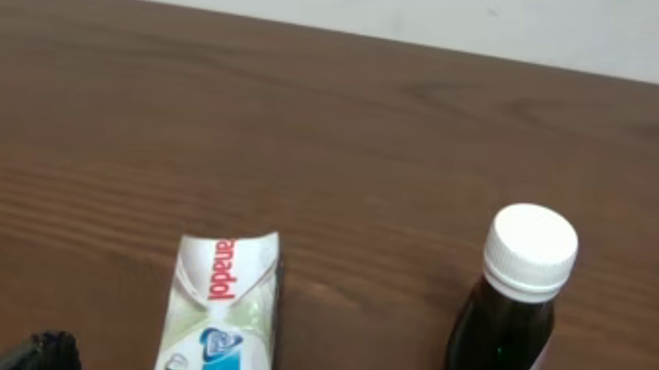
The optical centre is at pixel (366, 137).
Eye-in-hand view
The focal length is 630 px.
What is the vector from the point where the gripper's fingertips close together to the dark bottle? Camera axes: x right, y forward, z up. Unit: m. (0.048, 0.125, -0.034)
